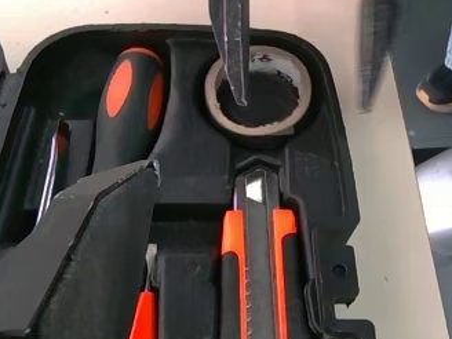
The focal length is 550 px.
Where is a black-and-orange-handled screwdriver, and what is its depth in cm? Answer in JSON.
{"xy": [134, 98], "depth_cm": 23.3}
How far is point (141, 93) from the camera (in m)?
0.24
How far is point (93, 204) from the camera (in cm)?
7.6
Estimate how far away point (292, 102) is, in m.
0.25
